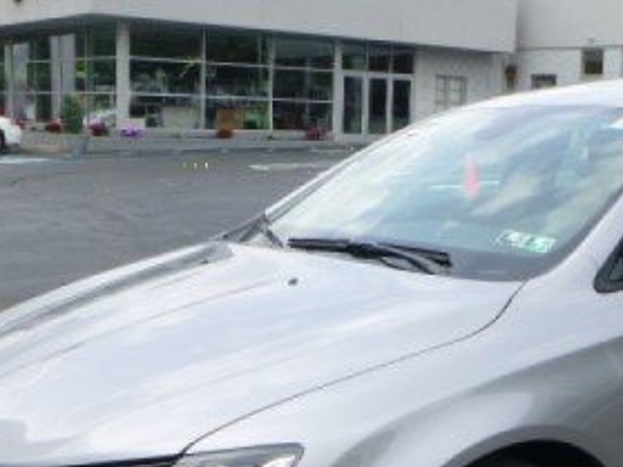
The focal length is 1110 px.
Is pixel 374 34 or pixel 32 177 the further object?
pixel 374 34

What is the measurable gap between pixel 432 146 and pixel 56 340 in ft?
5.12

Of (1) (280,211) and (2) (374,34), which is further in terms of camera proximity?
(2) (374,34)

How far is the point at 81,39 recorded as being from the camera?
1172 inches

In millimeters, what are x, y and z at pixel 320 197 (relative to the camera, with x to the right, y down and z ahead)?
(36, -130, 4073)

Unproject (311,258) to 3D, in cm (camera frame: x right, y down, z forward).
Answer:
(0, 8, 344)

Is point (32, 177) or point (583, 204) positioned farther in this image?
point (32, 177)

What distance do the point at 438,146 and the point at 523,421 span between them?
1.60 meters

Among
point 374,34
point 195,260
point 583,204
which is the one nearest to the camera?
point 583,204

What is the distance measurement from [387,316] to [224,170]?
60.5 ft

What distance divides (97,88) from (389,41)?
813 cm

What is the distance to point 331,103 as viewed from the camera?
32.2 m

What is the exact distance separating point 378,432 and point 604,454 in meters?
0.70

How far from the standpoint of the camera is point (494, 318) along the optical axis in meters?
2.74

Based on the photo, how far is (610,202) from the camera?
3116mm

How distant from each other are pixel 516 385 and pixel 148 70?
26892 millimetres

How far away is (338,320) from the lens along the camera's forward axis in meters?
2.81

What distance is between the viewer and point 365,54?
107ft

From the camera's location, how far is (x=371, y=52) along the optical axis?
108ft

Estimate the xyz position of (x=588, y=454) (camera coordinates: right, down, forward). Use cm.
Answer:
(69, 55, 271)

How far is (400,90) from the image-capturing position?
3360 centimetres

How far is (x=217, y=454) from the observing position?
2.33m

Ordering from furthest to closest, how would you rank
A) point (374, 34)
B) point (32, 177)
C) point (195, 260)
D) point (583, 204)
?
point (374, 34) → point (32, 177) → point (195, 260) → point (583, 204)
